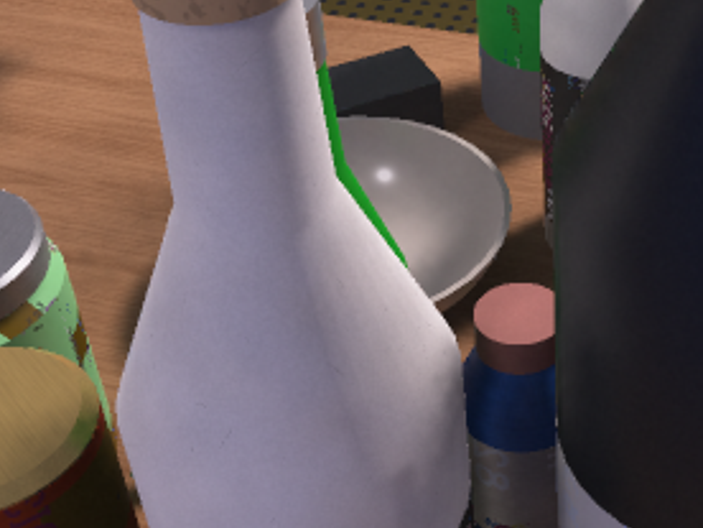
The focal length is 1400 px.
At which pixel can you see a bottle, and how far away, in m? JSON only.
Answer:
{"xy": [513, 424], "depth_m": 0.452}

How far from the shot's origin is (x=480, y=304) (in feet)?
1.490

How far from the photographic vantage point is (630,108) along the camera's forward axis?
263 mm

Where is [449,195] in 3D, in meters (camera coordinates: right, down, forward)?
(0.045, -0.031, 0.638)

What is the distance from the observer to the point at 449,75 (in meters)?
0.753

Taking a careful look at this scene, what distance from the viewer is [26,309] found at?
0.487m

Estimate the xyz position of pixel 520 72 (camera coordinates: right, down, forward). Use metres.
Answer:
(0.083, -0.093, 0.678)

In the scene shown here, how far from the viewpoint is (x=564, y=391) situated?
0.314 m

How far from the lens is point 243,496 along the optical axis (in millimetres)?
287

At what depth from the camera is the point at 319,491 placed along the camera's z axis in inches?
11.26

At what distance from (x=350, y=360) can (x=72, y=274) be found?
392 mm

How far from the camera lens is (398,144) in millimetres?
654
